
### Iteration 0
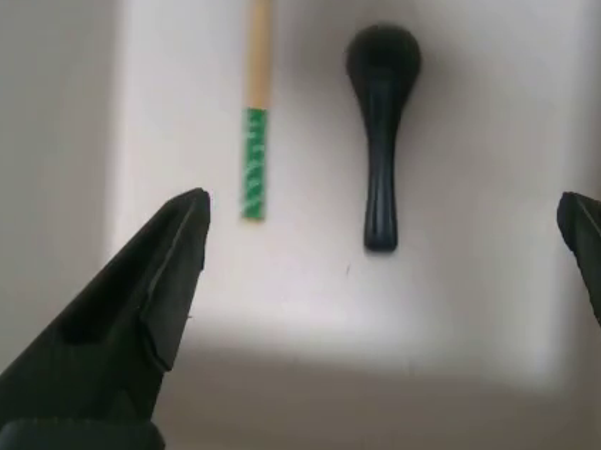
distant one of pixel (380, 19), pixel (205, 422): pixel (205, 422)
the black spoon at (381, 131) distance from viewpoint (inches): 11
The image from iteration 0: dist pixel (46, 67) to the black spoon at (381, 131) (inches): 8

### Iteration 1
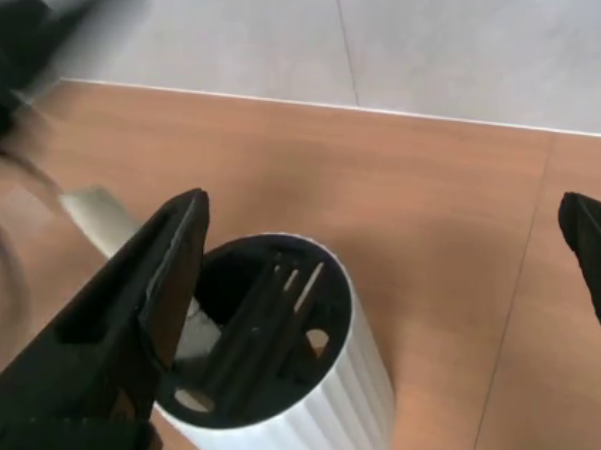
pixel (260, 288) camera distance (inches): 14
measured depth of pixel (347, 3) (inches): 25
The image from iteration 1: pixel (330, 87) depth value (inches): 31
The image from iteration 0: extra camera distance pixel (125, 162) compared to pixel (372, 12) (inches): 2
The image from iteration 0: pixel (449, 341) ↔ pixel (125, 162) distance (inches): 10
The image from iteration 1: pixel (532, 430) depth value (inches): 16
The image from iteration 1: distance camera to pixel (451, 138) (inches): 27
